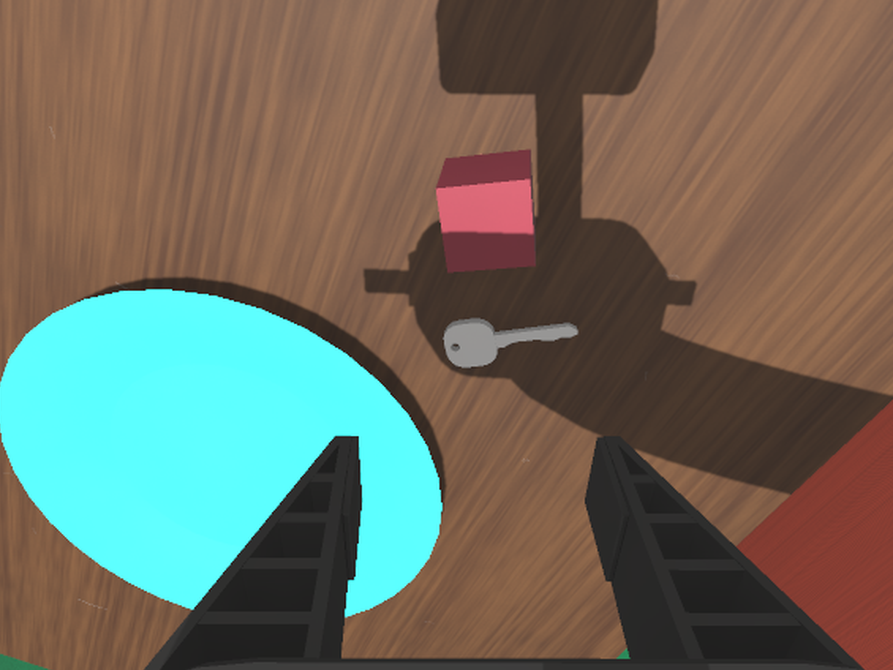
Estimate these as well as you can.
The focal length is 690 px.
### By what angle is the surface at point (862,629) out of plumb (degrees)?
0°

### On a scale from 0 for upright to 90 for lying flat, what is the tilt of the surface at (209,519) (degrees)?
90°

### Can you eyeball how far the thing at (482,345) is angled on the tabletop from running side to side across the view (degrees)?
12°

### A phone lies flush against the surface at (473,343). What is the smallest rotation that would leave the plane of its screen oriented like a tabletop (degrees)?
0°

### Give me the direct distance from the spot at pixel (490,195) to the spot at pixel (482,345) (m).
0.081 meters

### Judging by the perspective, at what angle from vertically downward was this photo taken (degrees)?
33°

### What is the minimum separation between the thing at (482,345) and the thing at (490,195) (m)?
0.037 meters

